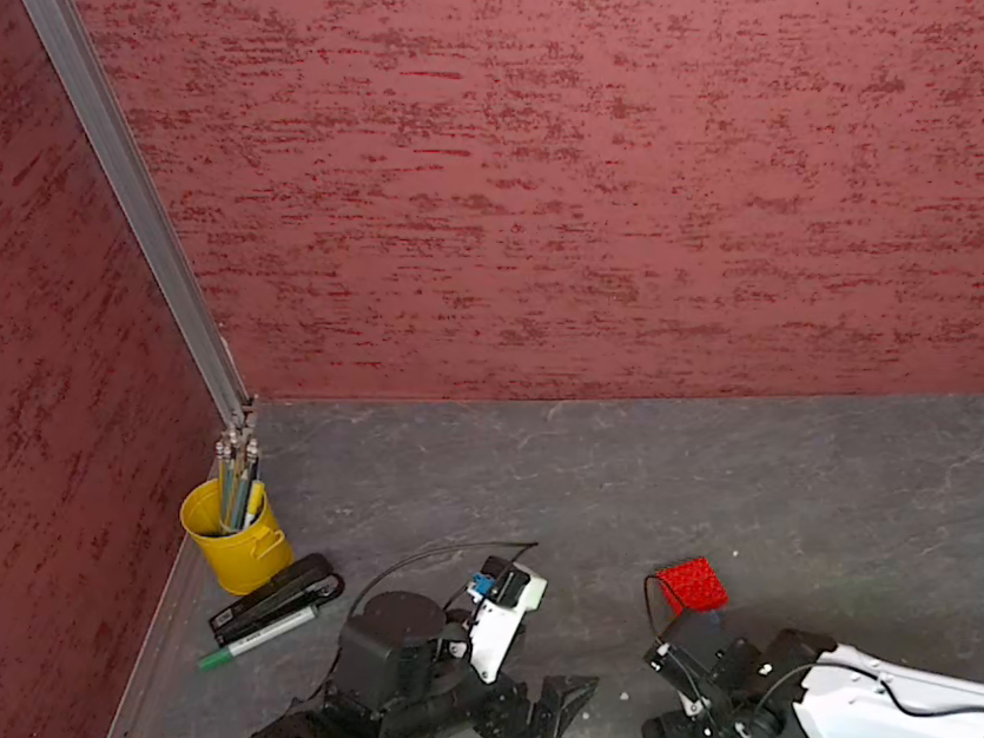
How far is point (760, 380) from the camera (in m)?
1.228
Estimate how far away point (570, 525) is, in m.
1.111
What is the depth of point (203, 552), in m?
0.982
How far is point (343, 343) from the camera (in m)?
1.189
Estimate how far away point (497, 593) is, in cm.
65.4
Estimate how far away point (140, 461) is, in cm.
103.0
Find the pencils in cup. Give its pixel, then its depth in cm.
(240, 486), 95.6 cm
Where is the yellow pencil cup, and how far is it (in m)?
(243, 560), 0.982 m
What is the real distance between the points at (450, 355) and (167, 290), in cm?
36.3
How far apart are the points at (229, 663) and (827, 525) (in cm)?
74.2
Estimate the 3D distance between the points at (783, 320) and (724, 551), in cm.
32.5
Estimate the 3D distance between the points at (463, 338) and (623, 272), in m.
0.243
